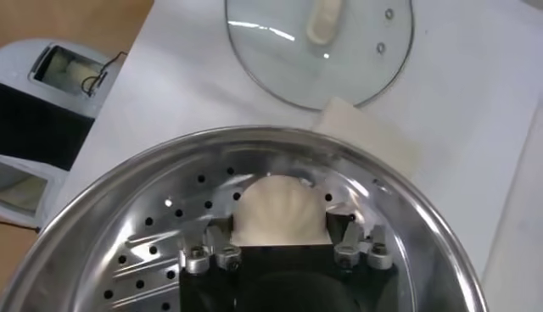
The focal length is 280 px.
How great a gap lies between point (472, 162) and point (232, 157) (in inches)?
15.02

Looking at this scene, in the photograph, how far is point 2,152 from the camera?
2.246 feet

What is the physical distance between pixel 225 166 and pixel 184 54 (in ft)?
0.688

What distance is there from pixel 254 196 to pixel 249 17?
285 mm

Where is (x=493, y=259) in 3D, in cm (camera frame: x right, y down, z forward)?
(32.8, 14.6, 41.2)

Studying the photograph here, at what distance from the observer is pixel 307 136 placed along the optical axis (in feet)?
0.788

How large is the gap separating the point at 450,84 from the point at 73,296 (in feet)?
1.761

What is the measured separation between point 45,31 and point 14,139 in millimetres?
657

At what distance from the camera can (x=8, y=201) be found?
33.15 inches

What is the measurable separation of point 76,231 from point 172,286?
3.55 inches

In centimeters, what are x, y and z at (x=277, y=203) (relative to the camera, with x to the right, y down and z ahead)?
(0.3, 3.3, 21.5)

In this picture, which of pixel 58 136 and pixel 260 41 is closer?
pixel 260 41

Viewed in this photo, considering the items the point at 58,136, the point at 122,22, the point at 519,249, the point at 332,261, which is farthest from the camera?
the point at 122,22

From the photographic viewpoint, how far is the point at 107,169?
35.6 cm

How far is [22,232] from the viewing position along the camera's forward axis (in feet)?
3.382

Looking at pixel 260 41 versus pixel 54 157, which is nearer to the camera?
pixel 260 41

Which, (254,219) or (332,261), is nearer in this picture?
(332,261)

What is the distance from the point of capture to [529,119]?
439 millimetres

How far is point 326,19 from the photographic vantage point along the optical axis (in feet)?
1.267

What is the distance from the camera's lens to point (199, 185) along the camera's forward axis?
9.95 inches

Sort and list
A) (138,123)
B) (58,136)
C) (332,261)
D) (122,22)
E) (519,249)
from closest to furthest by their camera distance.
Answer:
1. (332,261)
2. (138,123)
3. (519,249)
4. (58,136)
5. (122,22)

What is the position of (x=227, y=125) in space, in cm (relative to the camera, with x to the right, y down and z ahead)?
(-6.2, -4.9, 38.1)

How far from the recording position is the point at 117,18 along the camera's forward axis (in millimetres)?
1105
